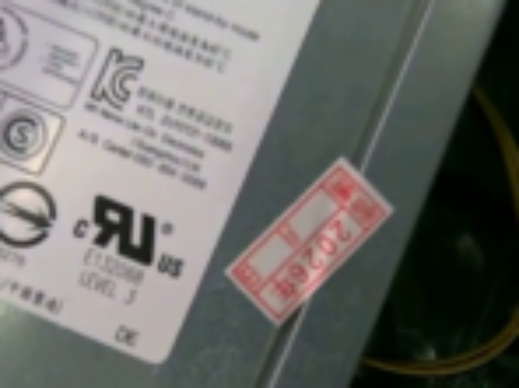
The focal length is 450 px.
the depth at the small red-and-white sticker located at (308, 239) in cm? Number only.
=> 4.1
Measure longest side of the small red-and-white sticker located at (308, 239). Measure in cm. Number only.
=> 1.5
